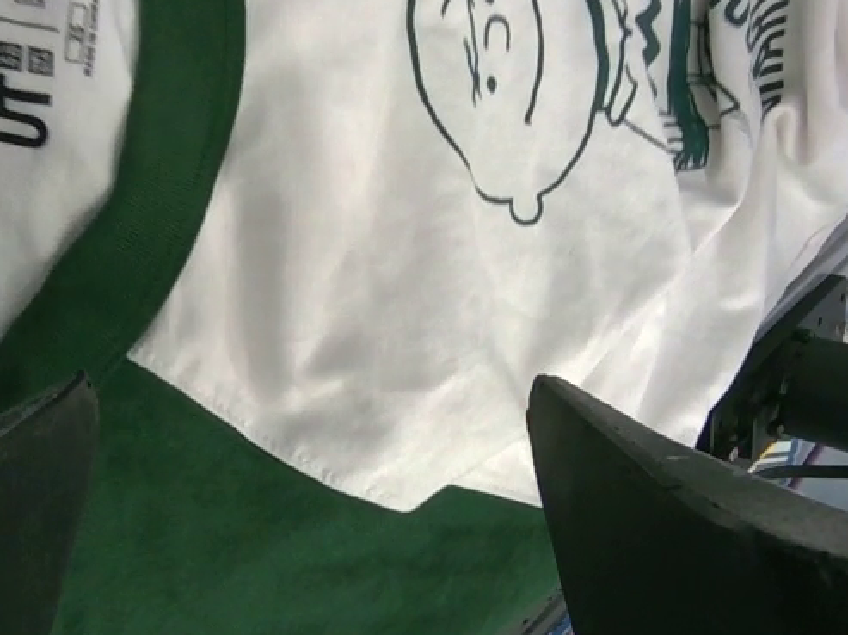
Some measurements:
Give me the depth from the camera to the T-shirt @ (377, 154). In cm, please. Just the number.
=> 20.9
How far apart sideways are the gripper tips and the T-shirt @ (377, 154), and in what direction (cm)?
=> 1.8 to the right
